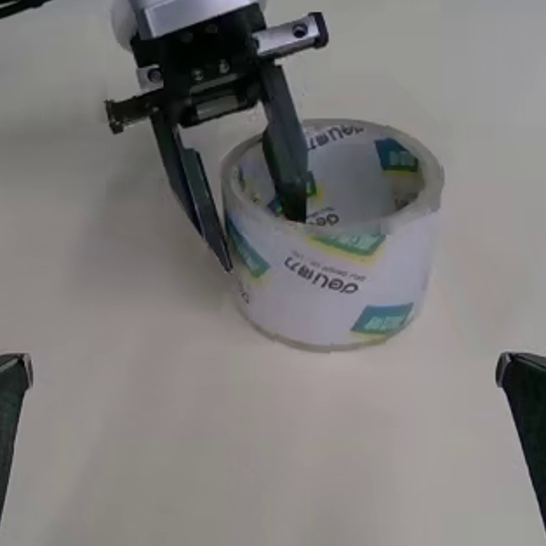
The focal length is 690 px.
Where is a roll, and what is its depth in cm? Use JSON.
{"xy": [332, 258], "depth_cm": 24.6}
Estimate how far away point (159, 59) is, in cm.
25.1
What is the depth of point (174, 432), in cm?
26.0
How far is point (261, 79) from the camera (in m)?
0.25
